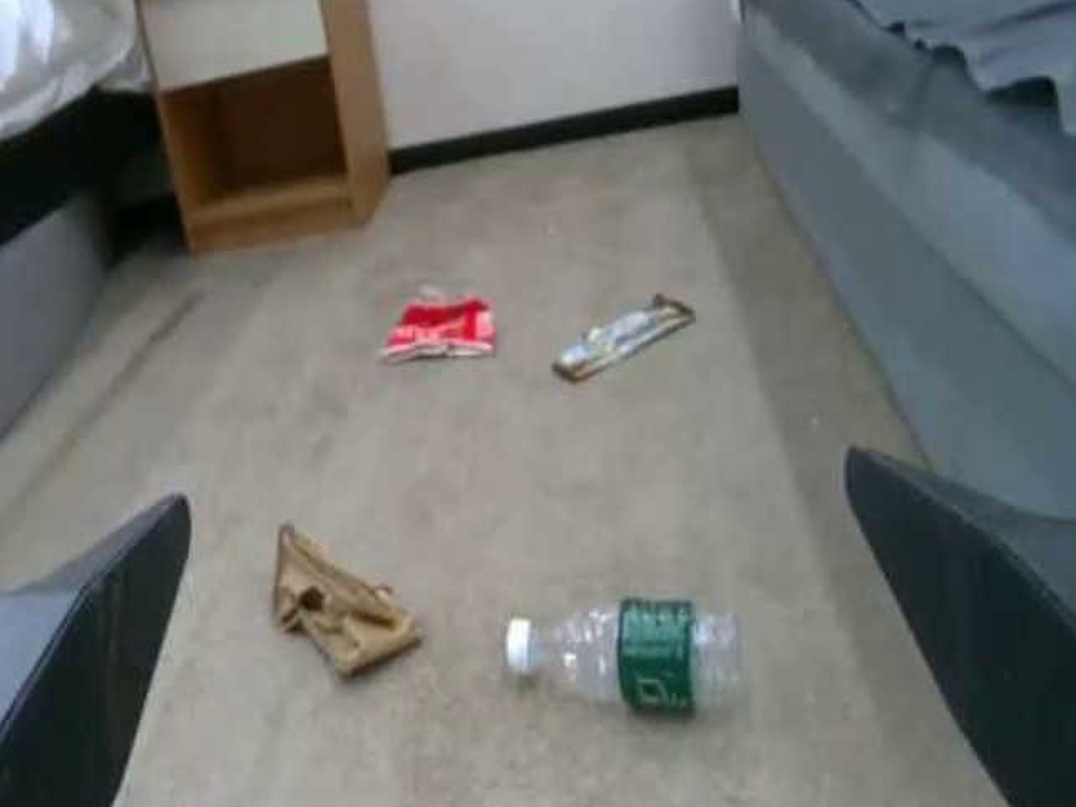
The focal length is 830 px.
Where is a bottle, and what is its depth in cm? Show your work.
Location: (665, 657)
Edges: (505, 645), (741, 661)
Size in pixels = √((741 − 505)² + (661 − 645)²) = 237 px
True size ≈ 17.8 cm
Distance from the camera = focal length × true size ÷ size in pixels = 830 × 17.8 ÷ 237 = 62.3 cm
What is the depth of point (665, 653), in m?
0.597
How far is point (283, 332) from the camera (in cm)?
137.1
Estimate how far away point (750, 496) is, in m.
0.810
